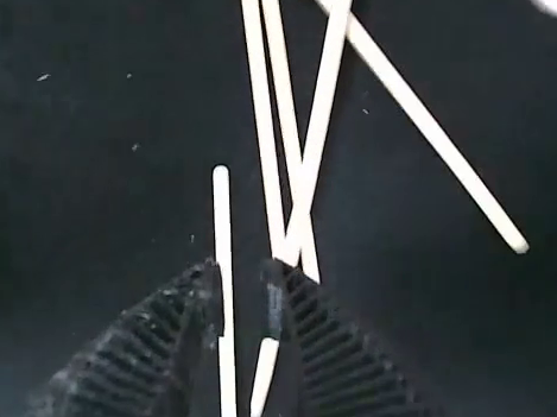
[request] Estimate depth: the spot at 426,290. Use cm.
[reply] Roughly 21.8 centimeters.
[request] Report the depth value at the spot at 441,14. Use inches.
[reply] Roughly 7.8 inches.
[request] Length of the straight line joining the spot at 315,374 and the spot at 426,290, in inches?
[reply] Roughly 5.2 inches.
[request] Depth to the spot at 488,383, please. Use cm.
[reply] Roughly 22.8 centimeters.
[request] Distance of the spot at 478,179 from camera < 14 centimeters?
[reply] No.
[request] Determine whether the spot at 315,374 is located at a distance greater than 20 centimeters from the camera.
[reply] No.
